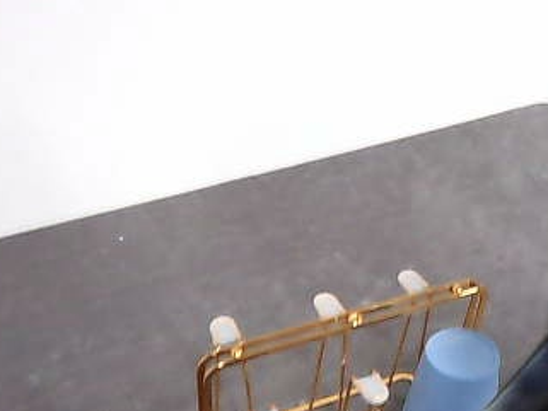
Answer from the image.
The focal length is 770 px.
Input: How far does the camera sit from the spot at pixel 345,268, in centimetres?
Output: 85.8cm
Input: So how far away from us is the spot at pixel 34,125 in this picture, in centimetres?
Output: 83.8cm
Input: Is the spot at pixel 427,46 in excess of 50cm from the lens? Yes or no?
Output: yes
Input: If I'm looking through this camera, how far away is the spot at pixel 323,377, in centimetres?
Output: 72.7cm
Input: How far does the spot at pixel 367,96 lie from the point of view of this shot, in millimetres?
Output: 1033mm
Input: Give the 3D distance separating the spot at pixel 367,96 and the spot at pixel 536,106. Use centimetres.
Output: 32.3cm
